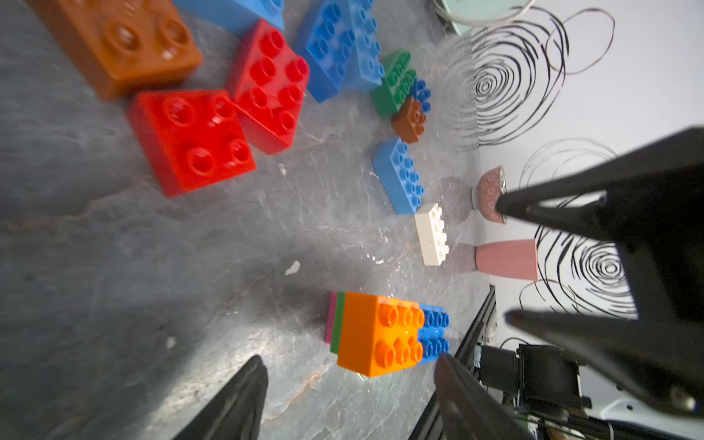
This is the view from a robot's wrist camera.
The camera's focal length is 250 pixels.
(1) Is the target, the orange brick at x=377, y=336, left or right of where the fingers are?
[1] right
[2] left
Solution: 1
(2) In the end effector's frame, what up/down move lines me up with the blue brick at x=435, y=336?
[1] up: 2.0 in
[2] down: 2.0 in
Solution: 2
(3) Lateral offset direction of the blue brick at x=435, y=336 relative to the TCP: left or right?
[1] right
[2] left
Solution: 1
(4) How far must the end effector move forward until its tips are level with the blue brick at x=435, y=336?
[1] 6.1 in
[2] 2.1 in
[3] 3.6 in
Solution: 2
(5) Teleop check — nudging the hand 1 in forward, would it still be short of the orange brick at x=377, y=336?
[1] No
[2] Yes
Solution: 1
